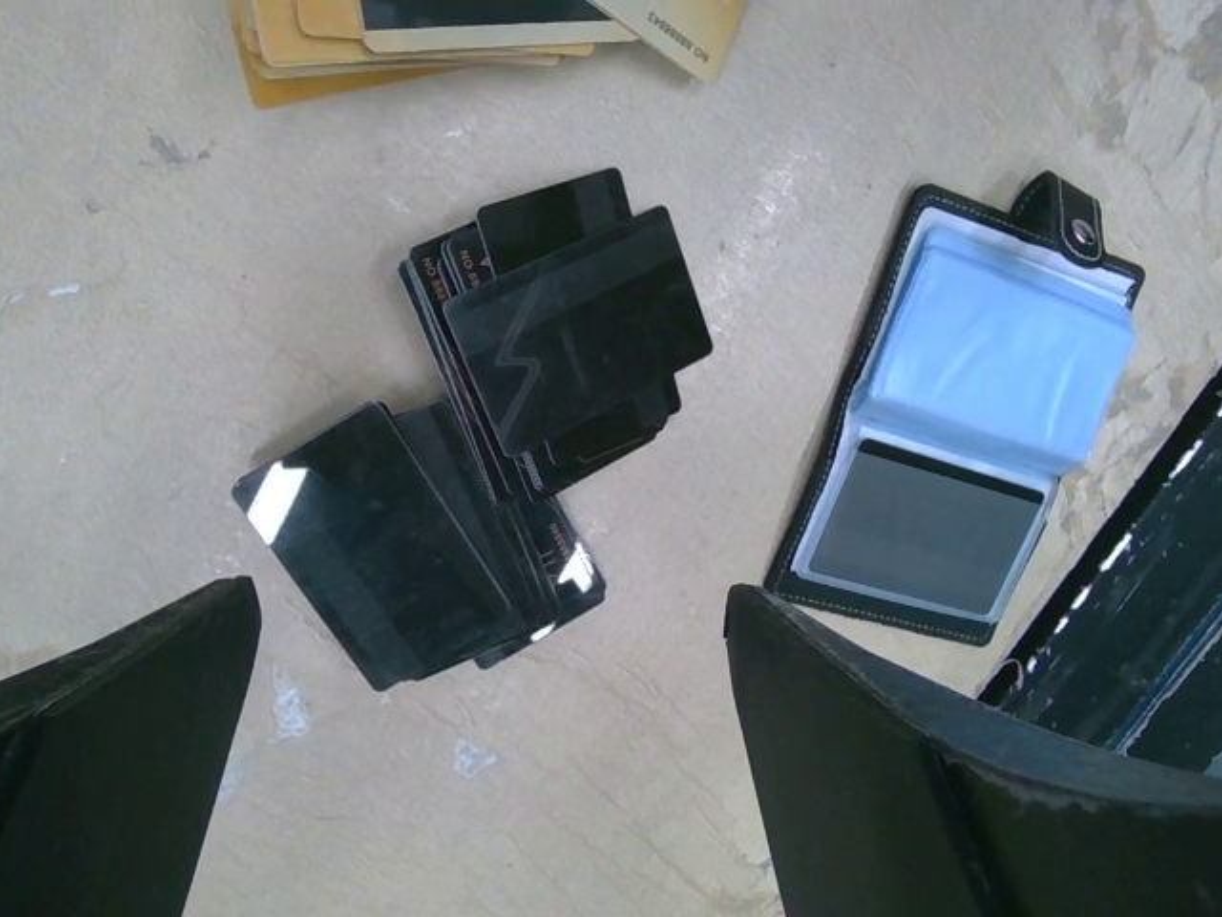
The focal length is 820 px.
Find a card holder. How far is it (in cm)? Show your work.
Position in the image: (993, 339)
Edges: (889, 624), (1056, 177)
Size in the image = √((1056 - 889)² + (624 - 177)²) = 477 px
Actual size ≈ 17.1 cm
Depth = focal length × actual size / size in the image = 820 × 17.1 / 477 = 29.4 cm
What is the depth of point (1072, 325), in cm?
29.5
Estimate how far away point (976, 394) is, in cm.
29.4
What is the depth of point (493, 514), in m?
0.272
